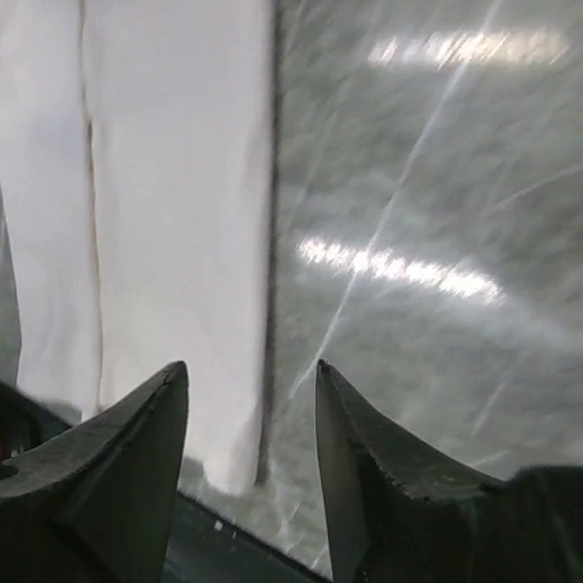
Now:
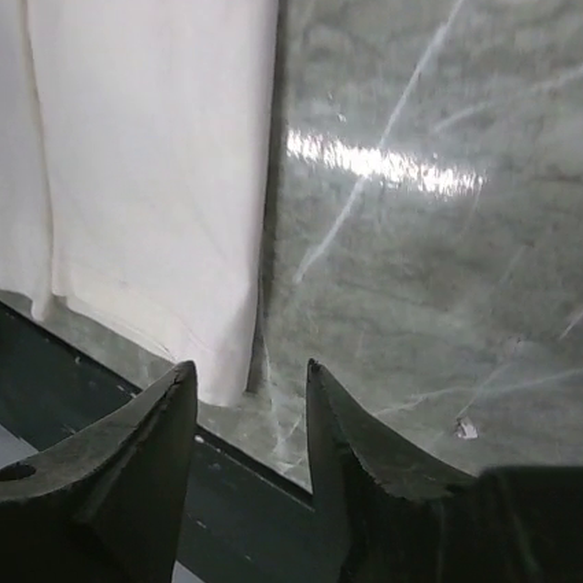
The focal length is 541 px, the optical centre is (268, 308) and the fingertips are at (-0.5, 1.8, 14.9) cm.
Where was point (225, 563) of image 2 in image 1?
out of view
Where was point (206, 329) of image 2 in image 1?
[223, 435]
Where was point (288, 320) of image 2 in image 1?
[286, 425]
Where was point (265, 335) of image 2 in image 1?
[269, 438]
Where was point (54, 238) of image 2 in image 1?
[103, 361]
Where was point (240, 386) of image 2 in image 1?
[250, 478]
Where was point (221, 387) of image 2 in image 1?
[236, 478]
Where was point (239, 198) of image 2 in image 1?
[247, 335]
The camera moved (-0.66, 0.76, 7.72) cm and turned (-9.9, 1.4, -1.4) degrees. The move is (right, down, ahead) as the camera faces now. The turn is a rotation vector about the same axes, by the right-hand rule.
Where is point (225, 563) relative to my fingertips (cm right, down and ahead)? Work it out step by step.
Match in image 1: out of view, so can't triangulate
Depth ≈ 31.6 cm
Right of the camera = (x - centre x) · depth / focal length = (225 - 268) · 31.6 / 541 = -2.5 cm
Down from the camera = (y - centre y) · depth / focal length = (563 - 308) · 31.6 / 541 = 14.9 cm
From the fingertips = (right, down, depth) - fingertips = (-2.5, 14.9, 31.6) - (-0.5, 1.8, 14.9) = (-2.0, 13.1, 16.7) cm
Is that point where the fingertips would close? no
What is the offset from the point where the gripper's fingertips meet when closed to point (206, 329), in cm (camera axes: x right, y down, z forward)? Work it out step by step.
Match in image 1: (223, 435)
Lens distortion: small
With the camera's turn undone = (223, 435) rotated by (9.9, -1.4, 1.4) degrees = (209, 338)
Disparity in y = 338 - 329 = 9 px, too small to triangulate
Depth ≈ 24.1 cm
Right of the camera = (x - centre x) · depth / focal length = (206 - 268) · 24.1 / 541 = -2.8 cm
Down from the camera = (y - centre y) · depth / focal length = (329 - 308) · 24.1 / 541 = 0.9 cm
From the fingertips = (right, down, depth) - fingertips = (-2.8, 0.9, 24.1) - (-0.5, 1.8, 14.9) = (-2.3, -0.9, 9.2) cm
Is that point where the fingertips would close? no
